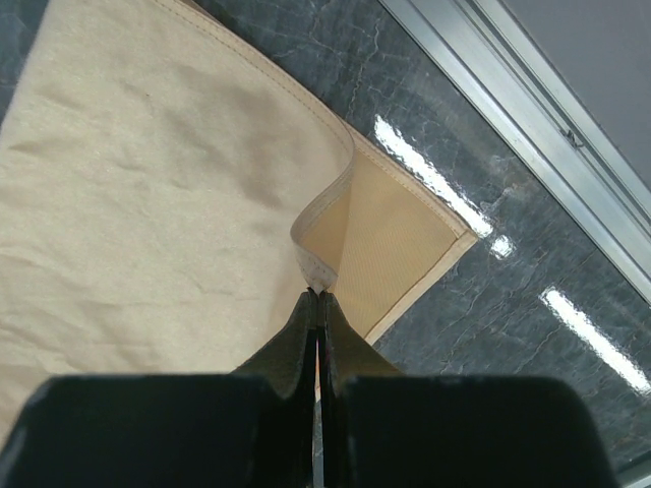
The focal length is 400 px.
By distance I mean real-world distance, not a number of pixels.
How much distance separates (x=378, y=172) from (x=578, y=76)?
12.1 centimetres

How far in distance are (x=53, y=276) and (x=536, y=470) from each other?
11.26 inches

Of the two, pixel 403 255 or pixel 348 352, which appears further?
pixel 403 255

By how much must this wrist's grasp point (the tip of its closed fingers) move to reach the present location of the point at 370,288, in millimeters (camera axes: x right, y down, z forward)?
(30, 6, 93)

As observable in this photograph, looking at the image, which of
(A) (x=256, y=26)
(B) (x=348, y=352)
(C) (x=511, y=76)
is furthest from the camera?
(C) (x=511, y=76)

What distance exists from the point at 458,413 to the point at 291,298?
21.8 centimetres

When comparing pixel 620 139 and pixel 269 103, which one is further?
pixel 620 139

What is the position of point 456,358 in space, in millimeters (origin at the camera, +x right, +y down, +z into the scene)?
(87, 75, 262)

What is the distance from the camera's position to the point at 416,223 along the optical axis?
0.224m

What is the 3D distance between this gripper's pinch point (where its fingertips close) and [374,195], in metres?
0.089

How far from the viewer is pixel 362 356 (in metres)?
0.087

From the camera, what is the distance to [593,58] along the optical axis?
0.211 meters

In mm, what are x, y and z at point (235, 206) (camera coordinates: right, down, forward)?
(-50, -21, 224)

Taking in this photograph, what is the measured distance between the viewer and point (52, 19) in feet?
0.617

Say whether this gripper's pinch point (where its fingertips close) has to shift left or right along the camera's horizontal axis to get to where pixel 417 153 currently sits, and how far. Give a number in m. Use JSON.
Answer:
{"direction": "right", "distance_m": 0.051}

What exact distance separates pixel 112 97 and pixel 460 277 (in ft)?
0.705

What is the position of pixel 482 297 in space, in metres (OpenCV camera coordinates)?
(0.097, 0.032, 0.242)

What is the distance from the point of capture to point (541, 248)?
0.746ft

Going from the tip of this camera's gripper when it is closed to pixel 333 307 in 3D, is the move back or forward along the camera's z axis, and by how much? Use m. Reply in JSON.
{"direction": "back", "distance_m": 0.023}

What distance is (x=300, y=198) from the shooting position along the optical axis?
0.220 metres

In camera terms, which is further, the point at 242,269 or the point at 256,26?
the point at 242,269

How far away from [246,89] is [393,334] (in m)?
0.169

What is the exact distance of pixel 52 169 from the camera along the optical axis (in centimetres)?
21.8

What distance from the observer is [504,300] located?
24.2 centimetres

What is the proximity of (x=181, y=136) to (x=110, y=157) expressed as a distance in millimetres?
43

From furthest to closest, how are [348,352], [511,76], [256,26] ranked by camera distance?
[511,76] > [256,26] > [348,352]

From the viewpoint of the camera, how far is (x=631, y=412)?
275mm
